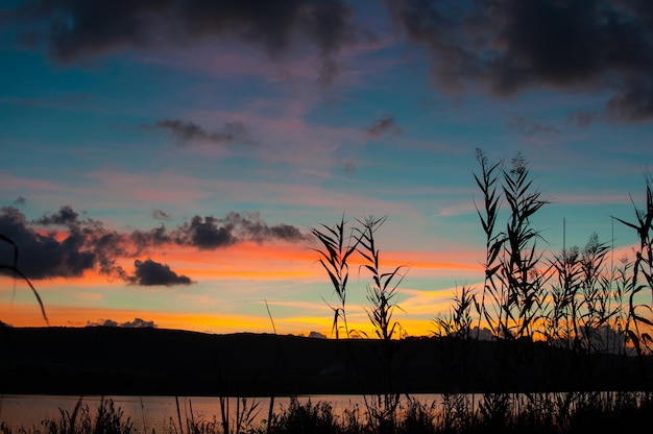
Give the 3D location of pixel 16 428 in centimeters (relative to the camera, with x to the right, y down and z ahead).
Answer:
(-923, 628, 1870)

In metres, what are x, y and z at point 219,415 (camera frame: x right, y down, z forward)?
(-5.25, 9.76, 30.88)

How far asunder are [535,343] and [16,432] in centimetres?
1365

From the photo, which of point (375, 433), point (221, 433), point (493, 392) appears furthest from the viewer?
point (221, 433)

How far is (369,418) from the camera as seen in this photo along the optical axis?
7.83m

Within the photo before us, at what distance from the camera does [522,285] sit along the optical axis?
283 inches

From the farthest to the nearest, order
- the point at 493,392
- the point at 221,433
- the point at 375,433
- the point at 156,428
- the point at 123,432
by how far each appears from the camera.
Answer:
the point at 156,428, the point at 221,433, the point at 123,432, the point at 375,433, the point at 493,392

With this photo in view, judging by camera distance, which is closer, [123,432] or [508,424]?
[508,424]

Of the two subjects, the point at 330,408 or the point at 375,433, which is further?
the point at 330,408

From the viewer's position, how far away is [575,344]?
288 inches

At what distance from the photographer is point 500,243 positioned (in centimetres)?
717

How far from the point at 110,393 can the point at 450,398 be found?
58.2 metres

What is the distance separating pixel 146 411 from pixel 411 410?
27.7m

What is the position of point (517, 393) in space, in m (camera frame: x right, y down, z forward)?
(2.18, 2.01, 7.16)

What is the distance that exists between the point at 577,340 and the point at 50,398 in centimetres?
5295

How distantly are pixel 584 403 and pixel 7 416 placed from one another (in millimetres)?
28144

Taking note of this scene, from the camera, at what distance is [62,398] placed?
52.6m

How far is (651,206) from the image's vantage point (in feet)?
20.9

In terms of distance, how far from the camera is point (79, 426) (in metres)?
14.1

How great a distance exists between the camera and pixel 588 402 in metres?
7.48

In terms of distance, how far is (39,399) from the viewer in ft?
160

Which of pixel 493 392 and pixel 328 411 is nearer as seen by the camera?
pixel 493 392

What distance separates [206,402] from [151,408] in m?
11.3
